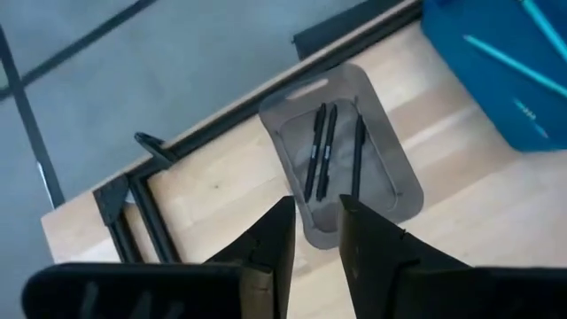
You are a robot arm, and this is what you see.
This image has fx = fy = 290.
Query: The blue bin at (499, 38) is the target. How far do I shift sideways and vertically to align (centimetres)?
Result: right: 23, up: 8
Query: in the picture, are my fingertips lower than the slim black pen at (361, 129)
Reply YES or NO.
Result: YES
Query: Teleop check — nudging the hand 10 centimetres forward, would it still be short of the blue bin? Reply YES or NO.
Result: YES
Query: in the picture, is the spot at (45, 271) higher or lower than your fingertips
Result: lower
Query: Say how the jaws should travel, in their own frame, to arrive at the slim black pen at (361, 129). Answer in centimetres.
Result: right: 10, down: 4, forward: 31
